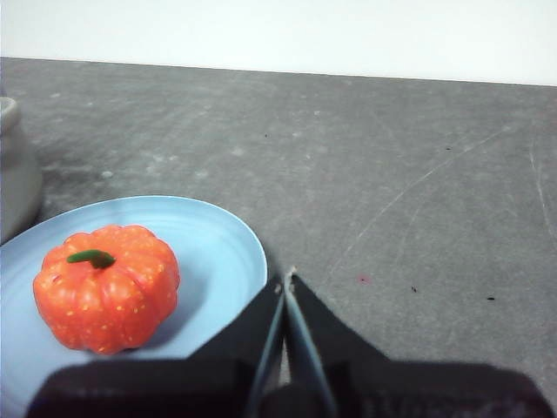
estimated depth of the orange-red pumpkin @ (x=105, y=299)	21.4 cm.
estimated depth of the spot at (x=412, y=259)	31.2 cm.
estimated depth of the spot at (x=283, y=17)	69.9 cm.
estimated depth of the blue plate @ (x=222, y=253)	31.1 cm.
estimated depth of the spot at (x=348, y=340)	8.6 cm.
estimated depth of the spot at (x=365, y=248)	32.3 cm.
